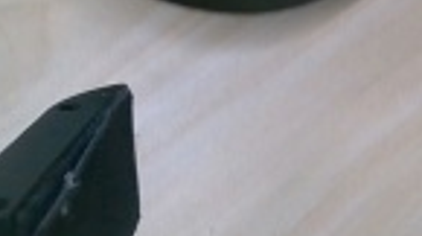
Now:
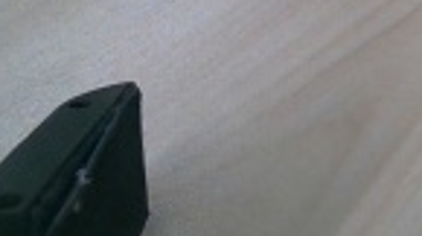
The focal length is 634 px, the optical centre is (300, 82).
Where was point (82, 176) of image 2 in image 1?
on the gripper
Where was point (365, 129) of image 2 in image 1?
out of view
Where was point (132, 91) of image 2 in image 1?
on the gripper
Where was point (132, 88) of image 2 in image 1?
on the gripper
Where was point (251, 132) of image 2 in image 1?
out of view
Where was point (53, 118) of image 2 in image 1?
on the gripper
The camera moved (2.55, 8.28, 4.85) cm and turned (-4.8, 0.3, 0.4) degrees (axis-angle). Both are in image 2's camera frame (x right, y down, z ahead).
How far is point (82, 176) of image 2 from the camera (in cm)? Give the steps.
Same point in image 1: it moves with the camera, so can't triangulate
Depth ≈ 7.5 cm
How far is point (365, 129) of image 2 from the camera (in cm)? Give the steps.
Same point in image 1: out of view, so can't triangulate
Depth ≈ 14.2 cm
